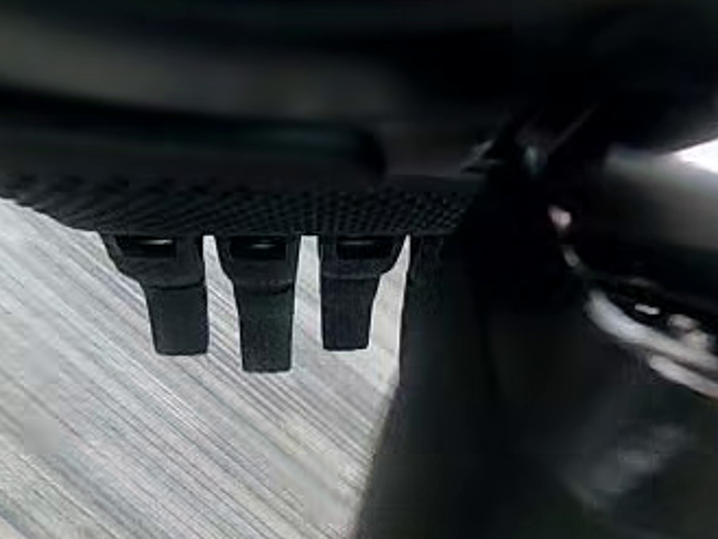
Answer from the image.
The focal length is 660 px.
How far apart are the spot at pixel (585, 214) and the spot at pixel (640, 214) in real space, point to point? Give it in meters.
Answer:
0.005 m
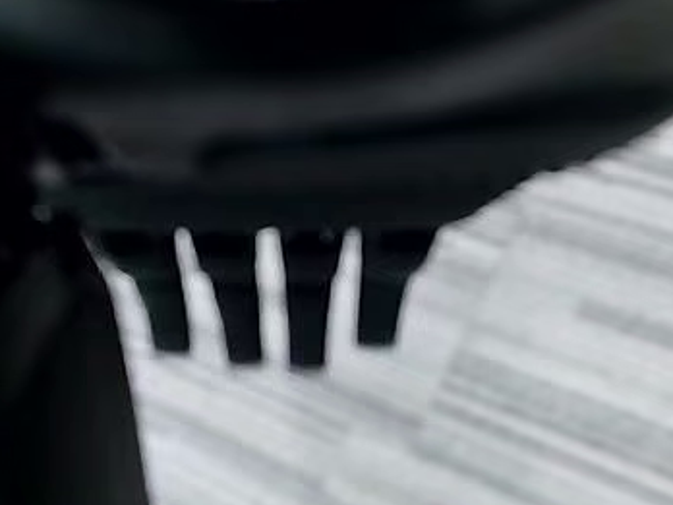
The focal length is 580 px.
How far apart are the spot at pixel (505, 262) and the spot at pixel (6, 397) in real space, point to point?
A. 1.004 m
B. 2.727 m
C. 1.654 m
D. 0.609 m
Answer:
D
